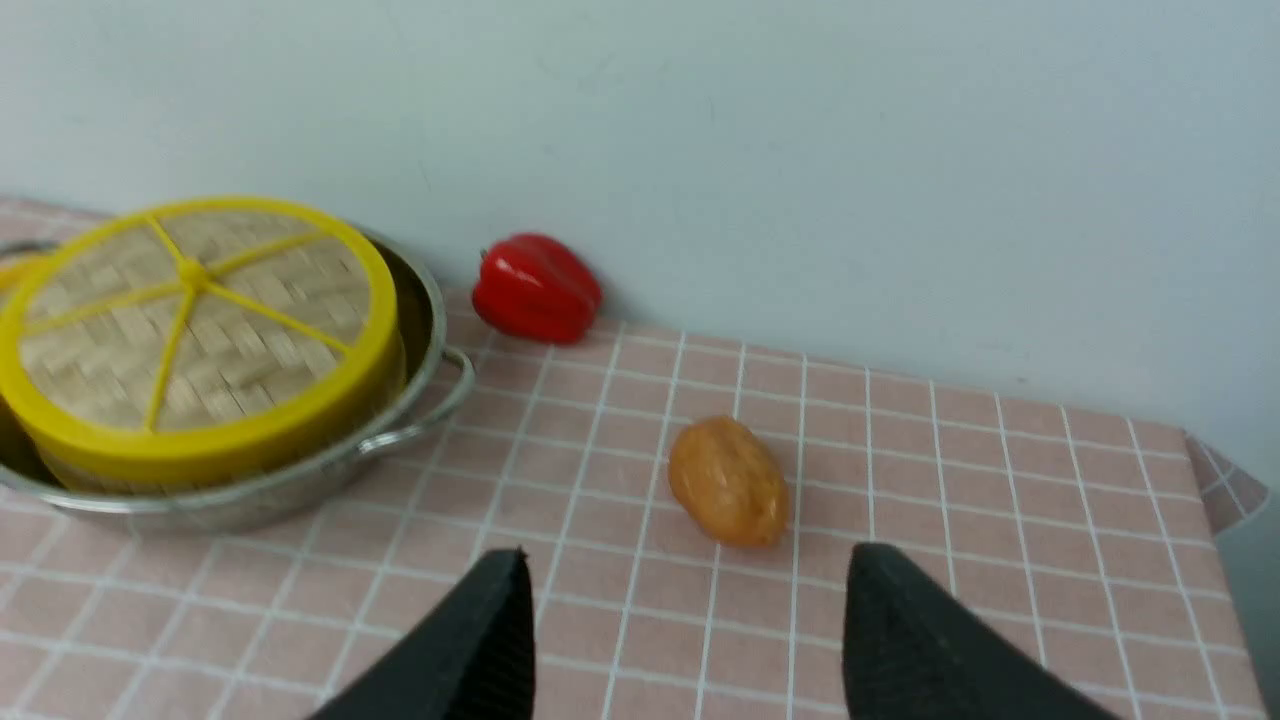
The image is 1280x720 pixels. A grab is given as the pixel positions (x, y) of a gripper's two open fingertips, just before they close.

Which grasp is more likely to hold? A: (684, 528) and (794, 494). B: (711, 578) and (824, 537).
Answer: A

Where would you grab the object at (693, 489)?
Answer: [[652, 483], [797, 498]]

